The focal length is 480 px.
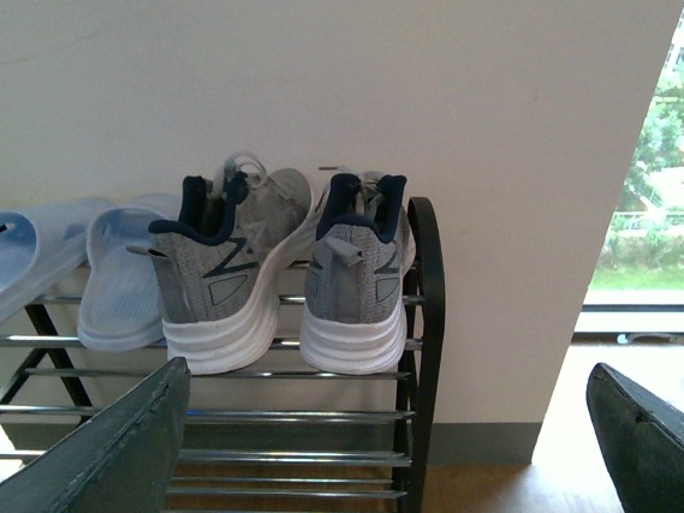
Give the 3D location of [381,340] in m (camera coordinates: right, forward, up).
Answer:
(0.030, 0.355, -0.063)

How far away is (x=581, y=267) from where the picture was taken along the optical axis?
57.8 centimetres

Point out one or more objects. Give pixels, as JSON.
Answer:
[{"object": "rack", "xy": [290, 455]}]

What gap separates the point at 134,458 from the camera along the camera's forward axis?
0.251 feet

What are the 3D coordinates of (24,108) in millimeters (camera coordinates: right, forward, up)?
(-318, 484, 148)

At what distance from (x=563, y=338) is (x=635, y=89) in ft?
1.073

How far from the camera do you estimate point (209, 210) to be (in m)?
0.364

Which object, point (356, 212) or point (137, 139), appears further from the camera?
point (137, 139)

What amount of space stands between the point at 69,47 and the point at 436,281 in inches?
15.88

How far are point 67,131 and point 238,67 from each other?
194 millimetres

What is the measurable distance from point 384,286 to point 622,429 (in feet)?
0.852

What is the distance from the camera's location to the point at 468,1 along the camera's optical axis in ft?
1.384

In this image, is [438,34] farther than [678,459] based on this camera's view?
Yes

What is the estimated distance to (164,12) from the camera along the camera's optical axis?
1.429ft

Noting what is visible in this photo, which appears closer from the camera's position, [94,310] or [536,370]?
[94,310]

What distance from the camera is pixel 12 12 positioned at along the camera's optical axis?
0.440m

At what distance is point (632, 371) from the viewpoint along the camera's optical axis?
99.4 cm

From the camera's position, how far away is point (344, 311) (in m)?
0.344
